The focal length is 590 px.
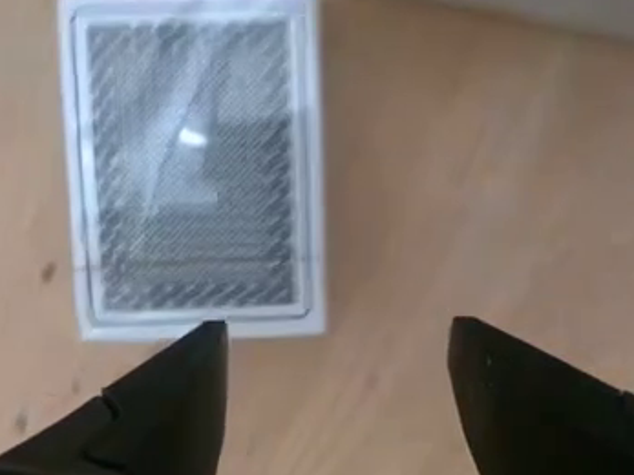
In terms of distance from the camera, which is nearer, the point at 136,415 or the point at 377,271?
the point at 136,415

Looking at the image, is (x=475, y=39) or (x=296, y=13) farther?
(x=475, y=39)

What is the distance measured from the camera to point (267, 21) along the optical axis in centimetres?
15.1

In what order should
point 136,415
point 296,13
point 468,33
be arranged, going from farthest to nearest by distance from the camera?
point 468,33, point 296,13, point 136,415

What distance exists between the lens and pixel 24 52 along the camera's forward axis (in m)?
0.162

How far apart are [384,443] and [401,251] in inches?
2.37

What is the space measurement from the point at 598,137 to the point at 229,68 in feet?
0.365

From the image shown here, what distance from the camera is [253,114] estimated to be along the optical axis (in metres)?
0.156

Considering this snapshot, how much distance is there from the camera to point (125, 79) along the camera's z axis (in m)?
0.150

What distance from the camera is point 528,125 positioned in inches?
7.04

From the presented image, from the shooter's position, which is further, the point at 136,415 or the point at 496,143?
the point at 496,143

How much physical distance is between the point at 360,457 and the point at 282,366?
3.8 cm

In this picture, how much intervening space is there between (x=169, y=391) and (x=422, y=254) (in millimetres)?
118

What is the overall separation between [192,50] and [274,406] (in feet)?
0.348

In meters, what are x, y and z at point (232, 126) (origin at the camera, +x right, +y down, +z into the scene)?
(-0.023, -0.029, 0.157)

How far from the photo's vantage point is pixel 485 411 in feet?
0.302

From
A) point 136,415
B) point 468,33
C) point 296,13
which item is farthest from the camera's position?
point 468,33

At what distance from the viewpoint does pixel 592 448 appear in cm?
6.6

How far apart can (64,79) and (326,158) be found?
74 mm

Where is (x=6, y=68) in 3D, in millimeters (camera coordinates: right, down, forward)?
(-88, -48, 162)

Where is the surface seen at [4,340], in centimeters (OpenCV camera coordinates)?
(-9.3, 3.1, 17.0)

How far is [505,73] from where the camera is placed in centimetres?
17.6

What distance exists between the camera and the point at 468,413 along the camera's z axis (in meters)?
0.099
